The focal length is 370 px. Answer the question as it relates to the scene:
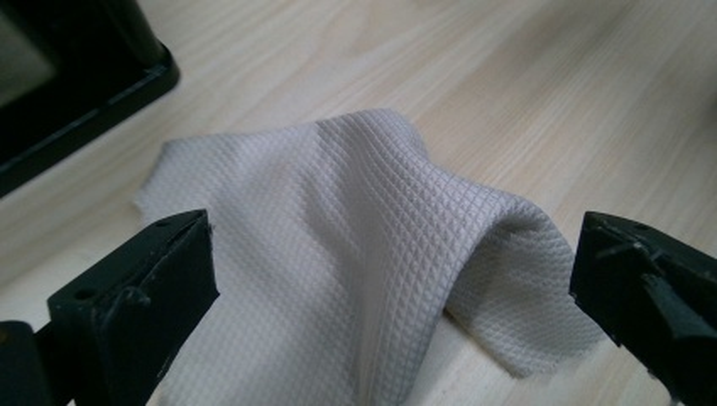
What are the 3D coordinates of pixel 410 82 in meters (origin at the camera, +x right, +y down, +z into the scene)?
(0.029, -0.068, 0.205)

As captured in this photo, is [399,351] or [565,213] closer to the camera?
[399,351]

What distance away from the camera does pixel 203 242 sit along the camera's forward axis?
0.085m

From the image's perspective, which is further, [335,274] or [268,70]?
[268,70]

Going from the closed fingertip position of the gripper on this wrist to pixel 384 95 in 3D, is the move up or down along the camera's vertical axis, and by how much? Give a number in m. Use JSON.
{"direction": "up", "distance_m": 0.066}

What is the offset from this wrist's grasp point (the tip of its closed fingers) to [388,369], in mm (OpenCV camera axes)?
(-1, 42, -5)

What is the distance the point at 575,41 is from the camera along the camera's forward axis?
233 mm

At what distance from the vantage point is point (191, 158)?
6.78 inches

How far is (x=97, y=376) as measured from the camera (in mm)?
56

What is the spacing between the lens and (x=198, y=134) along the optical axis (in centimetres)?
17.7

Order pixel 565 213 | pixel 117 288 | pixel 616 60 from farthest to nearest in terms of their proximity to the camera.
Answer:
1. pixel 616 60
2. pixel 565 213
3. pixel 117 288

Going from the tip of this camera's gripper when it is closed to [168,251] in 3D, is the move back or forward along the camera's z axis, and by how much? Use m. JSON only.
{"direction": "back", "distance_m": 0.041}

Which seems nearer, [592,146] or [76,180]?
[76,180]

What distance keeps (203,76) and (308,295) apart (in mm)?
125

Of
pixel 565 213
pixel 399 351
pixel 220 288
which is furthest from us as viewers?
pixel 565 213

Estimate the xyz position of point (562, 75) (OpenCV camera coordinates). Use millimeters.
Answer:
(123, -77, 220)

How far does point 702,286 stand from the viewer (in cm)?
6.2

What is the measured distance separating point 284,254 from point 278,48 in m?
0.117

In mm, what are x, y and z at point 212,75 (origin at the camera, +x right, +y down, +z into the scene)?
(-76, -67, 191)

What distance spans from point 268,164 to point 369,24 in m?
0.109

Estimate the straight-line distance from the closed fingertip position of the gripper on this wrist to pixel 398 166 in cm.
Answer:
2.4

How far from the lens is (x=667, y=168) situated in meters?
0.203

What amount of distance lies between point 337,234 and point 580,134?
15.1 cm

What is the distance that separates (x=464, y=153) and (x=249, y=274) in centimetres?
12.1

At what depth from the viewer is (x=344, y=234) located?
15.5 centimetres

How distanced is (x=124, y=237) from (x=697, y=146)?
305 millimetres

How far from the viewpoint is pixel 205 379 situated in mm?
140
